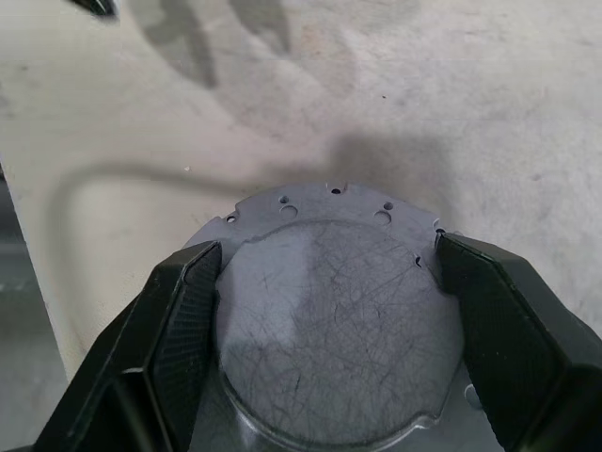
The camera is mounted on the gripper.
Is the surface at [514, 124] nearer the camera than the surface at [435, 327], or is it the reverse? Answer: Of the two, the surface at [514, 124] and the surface at [435, 327], the one nearest the camera is the surface at [435, 327].
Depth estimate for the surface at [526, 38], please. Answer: The surface at [526, 38] lies at roughly 7.2 inches from the camera.
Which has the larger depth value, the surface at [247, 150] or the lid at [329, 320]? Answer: For the surface at [247, 150] versus the lid at [329, 320], the deeper object is the surface at [247, 150].
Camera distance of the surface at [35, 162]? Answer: Seen from the camera, the surface at [35, 162] lies at a depth of 5.6 inches.
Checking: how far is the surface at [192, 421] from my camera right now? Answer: Measured from the camera, the surface at [192, 421] is 2.9 inches away.
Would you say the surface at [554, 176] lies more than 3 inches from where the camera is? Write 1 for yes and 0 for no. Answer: 1
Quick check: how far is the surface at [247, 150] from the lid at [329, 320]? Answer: The distance from the surface at [247, 150] to the lid at [329, 320] is 3.6 inches.
